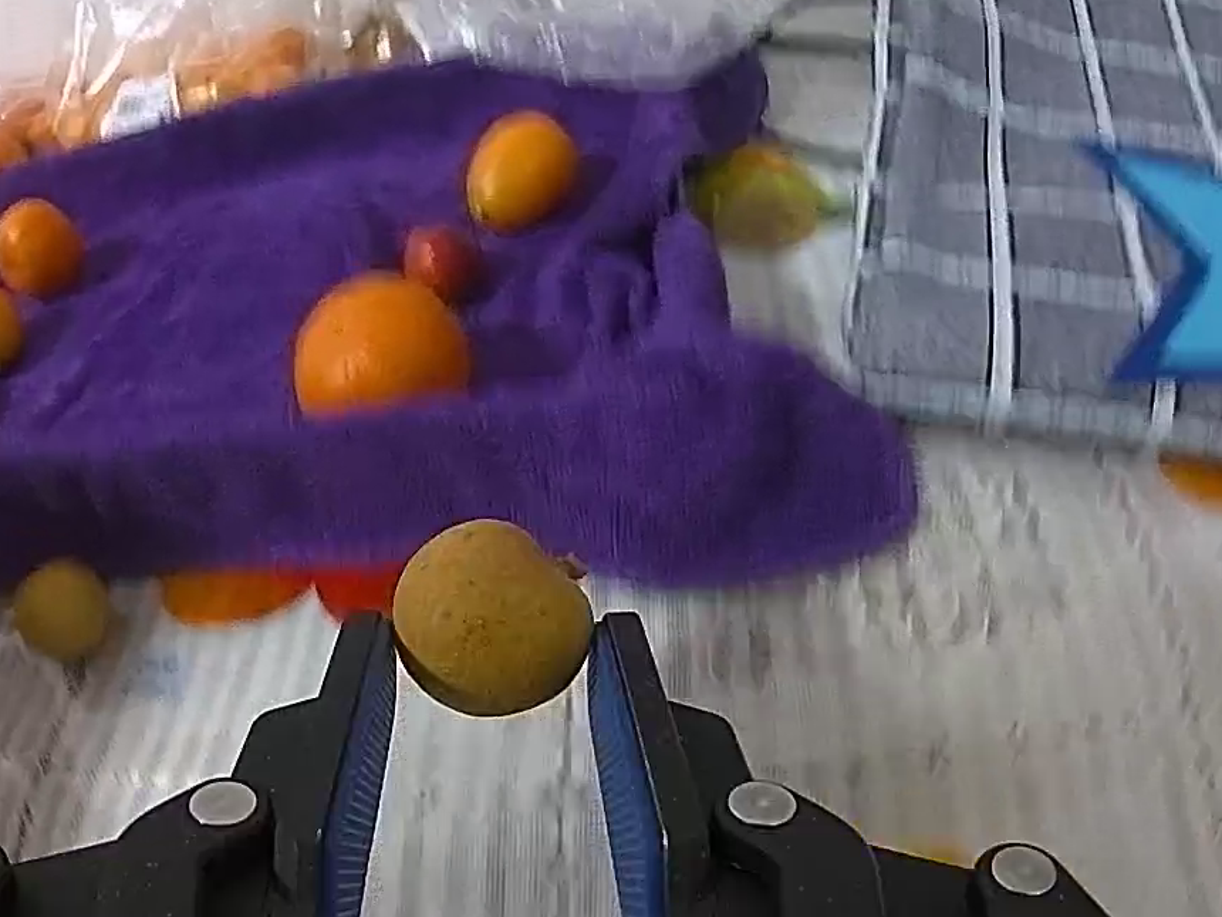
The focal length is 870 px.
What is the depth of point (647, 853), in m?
0.075
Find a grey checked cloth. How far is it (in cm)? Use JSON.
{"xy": [1114, 16], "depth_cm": 23.2}
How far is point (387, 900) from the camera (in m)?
0.140
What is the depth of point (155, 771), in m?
0.170
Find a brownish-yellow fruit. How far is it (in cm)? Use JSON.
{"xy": [493, 614], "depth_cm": 11.0}
